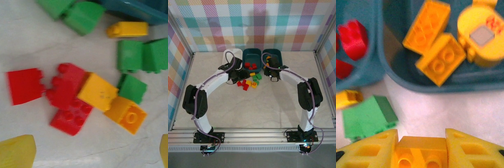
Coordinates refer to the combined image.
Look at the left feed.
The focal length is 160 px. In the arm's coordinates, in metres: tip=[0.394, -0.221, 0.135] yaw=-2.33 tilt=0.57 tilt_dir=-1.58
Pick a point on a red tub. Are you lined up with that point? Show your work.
Red tub: pixel (164, 8)
Going straight down, the gripper lands at: (63, 111)
Gap right in the picture ≈ 0.158 m
Gap up in the picture ≈ 0.133 m
Picture right, in the arm's axes = (cos(yaw), sin(yaw)) = (cos(-2.33), sin(-2.33)) = (-0.688, -0.725)
Picture up, in the arm's axes = (-sin(yaw), cos(yaw)) = (0.725, -0.688)
Move = gap right × picture right + gap up × picture up = 0.158 × (-0.688, -0.725) + 0.133 × (0.725, -0.688) = (-0.012, -0.206) m
Goal = tip + move = (0.394, -0.221) + (-0.012, -0.206) = (0.382, -0.427) m
Distance to move = √((-0.012)² + (-0.206)²) = 0.206 m
Lined up (within 0.02 m)? 0.206 ≥ 0.02, so no
